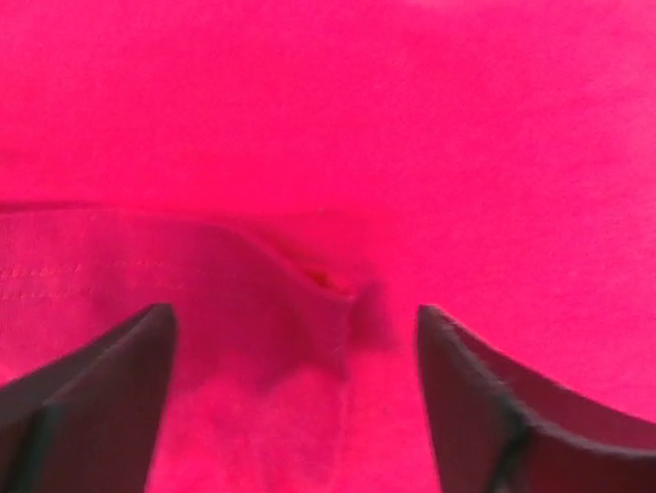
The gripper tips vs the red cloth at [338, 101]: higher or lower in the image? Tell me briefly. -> In the image, the gripper tips appear lower than the red cloth at [338, 101].
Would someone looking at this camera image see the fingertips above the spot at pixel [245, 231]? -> No.
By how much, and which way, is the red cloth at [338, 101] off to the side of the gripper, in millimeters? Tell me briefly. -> Probably 13 mm to the right.
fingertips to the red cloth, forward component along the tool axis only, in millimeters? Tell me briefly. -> Approximately 51 mm.
